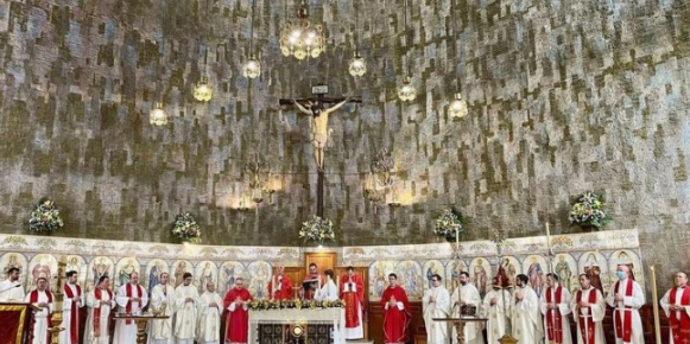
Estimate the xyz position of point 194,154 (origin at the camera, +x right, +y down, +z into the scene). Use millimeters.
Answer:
(-4748, -541, 17724)

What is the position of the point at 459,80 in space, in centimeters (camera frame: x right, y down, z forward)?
(345, -279, 1745)

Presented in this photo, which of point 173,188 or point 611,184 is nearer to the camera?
point 611,184

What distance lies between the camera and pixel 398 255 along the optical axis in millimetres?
17349

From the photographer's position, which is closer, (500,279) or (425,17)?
(500,279)

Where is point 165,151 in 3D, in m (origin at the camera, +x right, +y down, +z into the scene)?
(-5.52, -0.64, 17.29)

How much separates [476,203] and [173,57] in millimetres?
10389

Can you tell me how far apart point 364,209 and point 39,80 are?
10.2 m

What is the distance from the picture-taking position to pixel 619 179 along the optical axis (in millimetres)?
14120

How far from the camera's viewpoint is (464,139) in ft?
55.8

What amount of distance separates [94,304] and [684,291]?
547 inches

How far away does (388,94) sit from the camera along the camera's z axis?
61.1 ft

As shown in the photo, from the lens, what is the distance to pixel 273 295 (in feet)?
50.9

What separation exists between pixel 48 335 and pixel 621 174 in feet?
48.3

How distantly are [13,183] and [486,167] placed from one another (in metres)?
12.9

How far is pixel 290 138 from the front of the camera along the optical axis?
61.9 feet

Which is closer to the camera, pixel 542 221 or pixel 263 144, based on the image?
pixel 542 221

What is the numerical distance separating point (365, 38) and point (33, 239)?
11795 mm

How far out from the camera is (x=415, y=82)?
59.8 feet

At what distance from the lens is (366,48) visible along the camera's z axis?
19.2m

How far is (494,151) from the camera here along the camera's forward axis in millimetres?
16358
